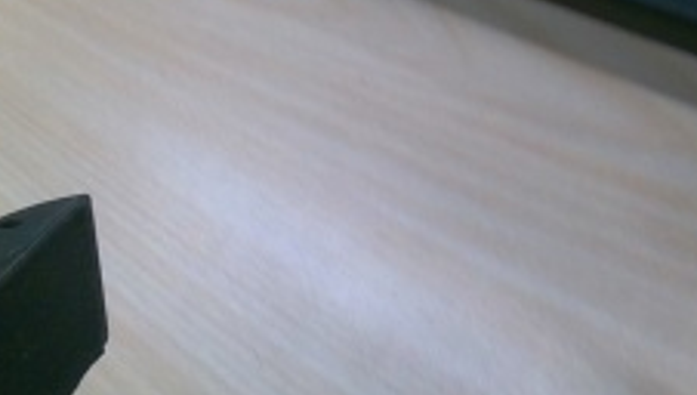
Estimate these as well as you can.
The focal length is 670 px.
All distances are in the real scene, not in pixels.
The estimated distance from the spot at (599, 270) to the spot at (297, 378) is 0.067 metres.
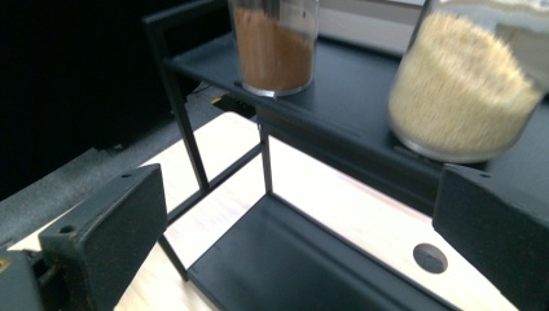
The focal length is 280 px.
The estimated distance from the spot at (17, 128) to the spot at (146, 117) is 0.531 metres.
